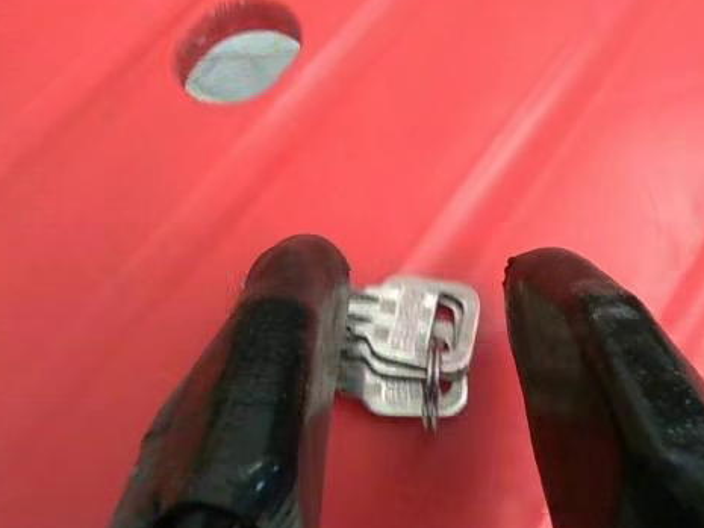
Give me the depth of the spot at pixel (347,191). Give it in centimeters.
12.5
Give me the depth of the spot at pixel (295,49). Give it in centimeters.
14.5
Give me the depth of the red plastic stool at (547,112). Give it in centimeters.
12.8
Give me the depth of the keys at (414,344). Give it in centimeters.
10.0
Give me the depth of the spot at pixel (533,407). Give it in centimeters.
8.5
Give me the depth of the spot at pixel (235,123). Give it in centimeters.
13.3
